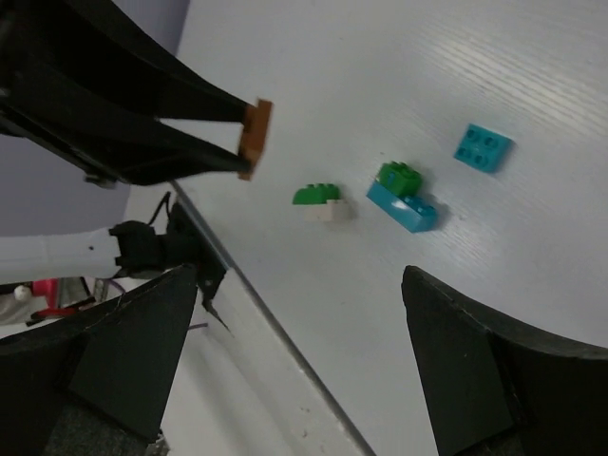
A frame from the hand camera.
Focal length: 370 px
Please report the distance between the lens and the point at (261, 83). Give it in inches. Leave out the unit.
20.6

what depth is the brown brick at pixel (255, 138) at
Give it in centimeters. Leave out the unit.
21.1

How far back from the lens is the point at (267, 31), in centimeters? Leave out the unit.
50.9

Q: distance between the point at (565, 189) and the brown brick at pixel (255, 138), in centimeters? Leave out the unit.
23.7

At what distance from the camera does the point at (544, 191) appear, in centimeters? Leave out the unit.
29.1

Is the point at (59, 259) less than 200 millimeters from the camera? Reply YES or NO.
NO

